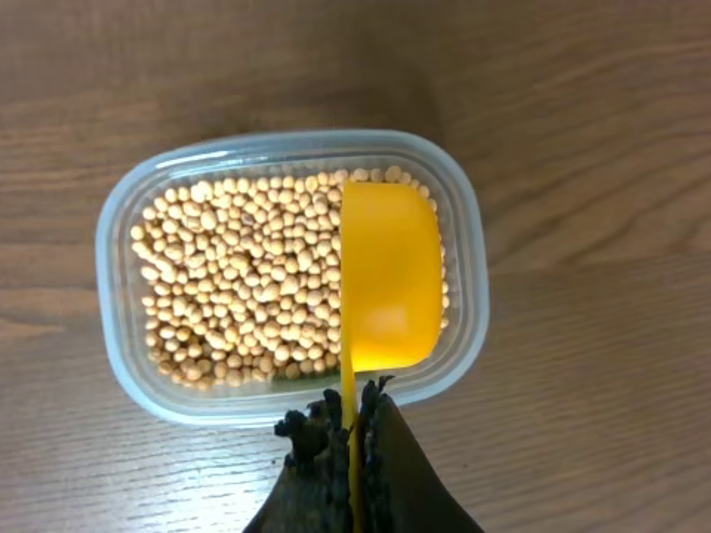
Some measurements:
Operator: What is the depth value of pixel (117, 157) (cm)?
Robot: Approximately 26.0 cm.
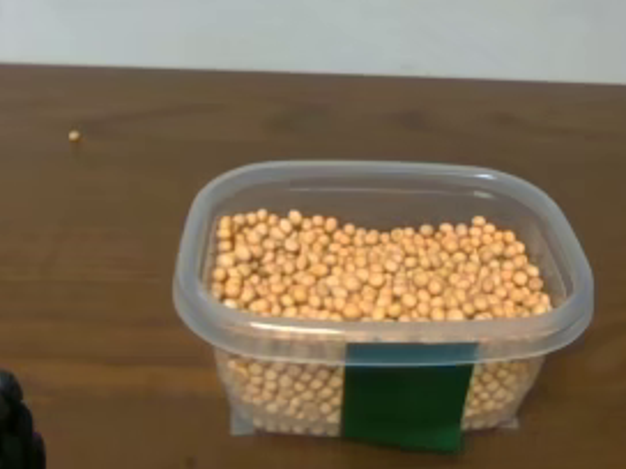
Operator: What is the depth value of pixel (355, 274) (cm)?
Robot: Approximately 30.4 cm.
